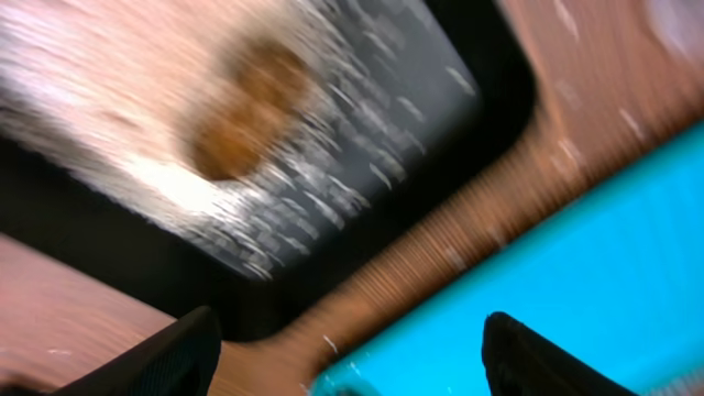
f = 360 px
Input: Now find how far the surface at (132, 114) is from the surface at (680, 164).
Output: approximately 12 in
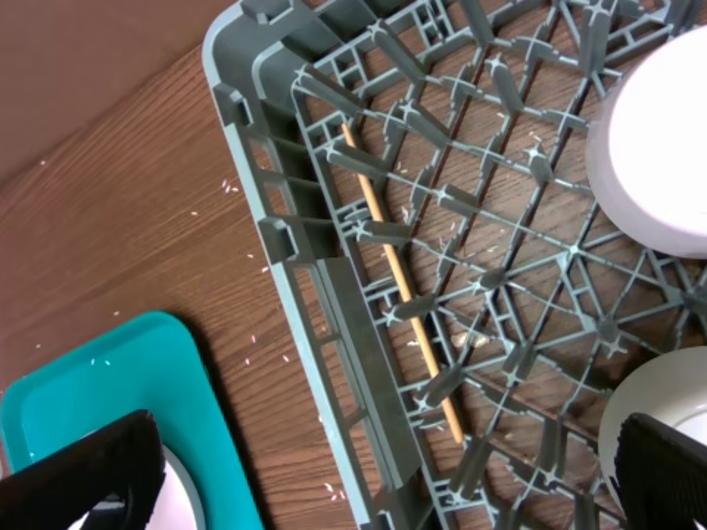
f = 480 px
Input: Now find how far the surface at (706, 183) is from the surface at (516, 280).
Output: approximately 5 in
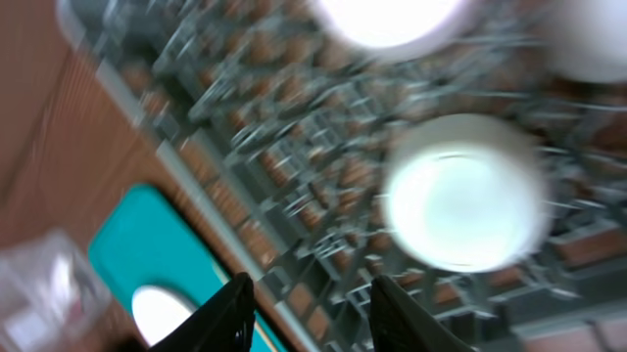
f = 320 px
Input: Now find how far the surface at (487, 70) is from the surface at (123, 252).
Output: approximately 25 in
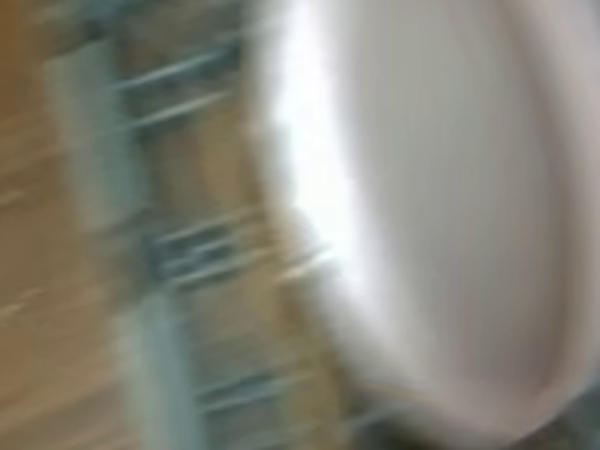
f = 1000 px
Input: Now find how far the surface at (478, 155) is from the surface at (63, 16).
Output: approximately 6 in
